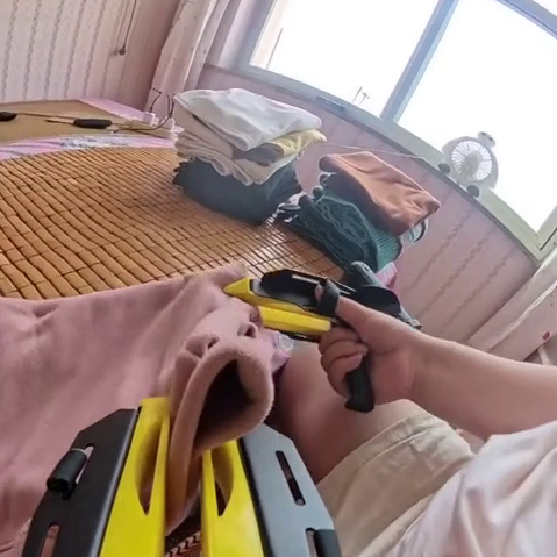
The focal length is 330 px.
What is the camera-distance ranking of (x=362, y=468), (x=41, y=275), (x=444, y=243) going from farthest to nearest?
(x=444, y=243) → (x=41, y=275) → (x=362, y=468)

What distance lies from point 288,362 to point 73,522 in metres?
0.491

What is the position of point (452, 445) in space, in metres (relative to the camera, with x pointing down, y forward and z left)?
(0.144, 0.281, -0.183)

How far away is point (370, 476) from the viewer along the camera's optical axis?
10.57 inches

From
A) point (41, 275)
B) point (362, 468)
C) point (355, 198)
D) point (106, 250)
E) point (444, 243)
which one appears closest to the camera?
point (362, 468)

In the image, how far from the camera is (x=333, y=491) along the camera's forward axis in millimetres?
271

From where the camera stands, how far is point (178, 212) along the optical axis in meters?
0.776

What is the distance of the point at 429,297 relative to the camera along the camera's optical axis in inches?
72.52

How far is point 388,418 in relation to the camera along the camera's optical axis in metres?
0.328

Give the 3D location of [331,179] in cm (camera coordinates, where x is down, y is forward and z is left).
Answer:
(-28.0, 94.8, -15.5)

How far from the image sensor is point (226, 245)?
2.364ft

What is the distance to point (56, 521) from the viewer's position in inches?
1.86

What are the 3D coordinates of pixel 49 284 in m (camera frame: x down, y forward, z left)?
(-0.013, 0.403, 0.322)

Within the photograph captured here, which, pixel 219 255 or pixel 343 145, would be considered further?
pixel 343 145

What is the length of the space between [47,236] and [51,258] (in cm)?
8.0

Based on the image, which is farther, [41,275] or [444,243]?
[444,243]

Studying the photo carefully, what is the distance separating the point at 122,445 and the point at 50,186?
805 mm

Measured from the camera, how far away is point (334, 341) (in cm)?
30.8

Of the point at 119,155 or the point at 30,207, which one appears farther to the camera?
the point at 119,155

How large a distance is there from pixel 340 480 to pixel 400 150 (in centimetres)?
189.7

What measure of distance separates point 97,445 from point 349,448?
0.990 feet

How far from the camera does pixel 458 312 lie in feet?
5.837

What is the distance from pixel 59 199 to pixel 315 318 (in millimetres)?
633
